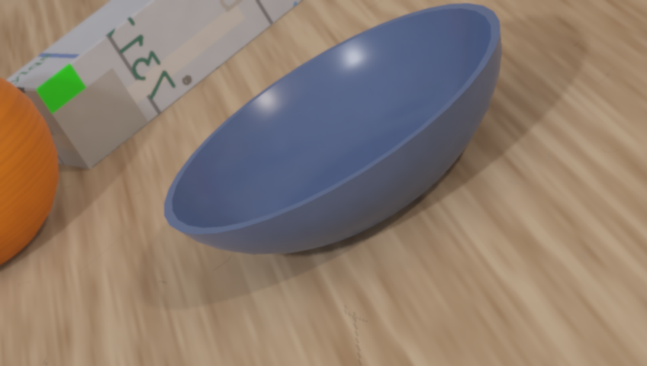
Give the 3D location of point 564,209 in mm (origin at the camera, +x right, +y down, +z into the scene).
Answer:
(65, 7, 529)

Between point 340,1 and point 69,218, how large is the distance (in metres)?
0.145

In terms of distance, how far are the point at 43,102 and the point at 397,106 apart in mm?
192

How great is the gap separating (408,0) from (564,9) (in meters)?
0.109

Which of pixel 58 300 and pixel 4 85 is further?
pixel 4 85

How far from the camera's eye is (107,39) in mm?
787

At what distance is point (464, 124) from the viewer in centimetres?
56.4

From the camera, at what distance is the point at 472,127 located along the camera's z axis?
0.572 metres

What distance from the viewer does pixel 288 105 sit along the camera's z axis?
0.654m

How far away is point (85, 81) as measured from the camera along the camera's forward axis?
784 millimetres

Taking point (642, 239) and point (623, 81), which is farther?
point (623, 81)

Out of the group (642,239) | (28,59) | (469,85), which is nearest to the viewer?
(642,239)

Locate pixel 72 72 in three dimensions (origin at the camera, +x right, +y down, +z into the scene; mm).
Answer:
(-99, -44, 781)

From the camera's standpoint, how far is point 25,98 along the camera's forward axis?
73.8 centimetres

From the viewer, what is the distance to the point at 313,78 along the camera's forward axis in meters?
0.655

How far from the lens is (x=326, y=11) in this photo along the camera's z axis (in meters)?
0.800

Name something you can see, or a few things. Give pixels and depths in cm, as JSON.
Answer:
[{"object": "bowl", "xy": [342, 136], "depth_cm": 64.6}]
